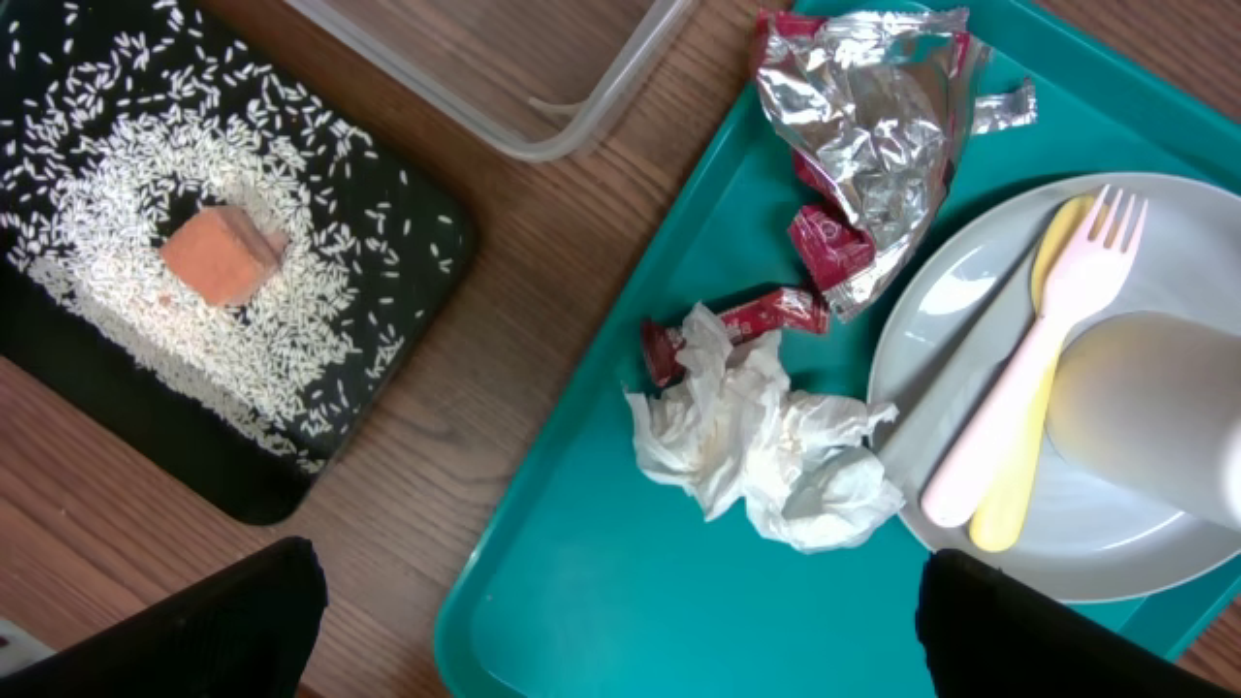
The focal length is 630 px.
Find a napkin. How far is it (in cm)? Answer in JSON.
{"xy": [739, 439], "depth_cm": 25.1}
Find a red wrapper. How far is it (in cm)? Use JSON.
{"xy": [834, 249], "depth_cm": 24.5}
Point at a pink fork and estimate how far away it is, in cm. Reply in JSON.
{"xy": [1092, 268], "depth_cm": 25.0}
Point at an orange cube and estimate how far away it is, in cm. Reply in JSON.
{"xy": [222, 258], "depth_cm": 28.3}
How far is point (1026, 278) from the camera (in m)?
0.264
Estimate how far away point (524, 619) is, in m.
0.330
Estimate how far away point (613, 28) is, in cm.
27.4
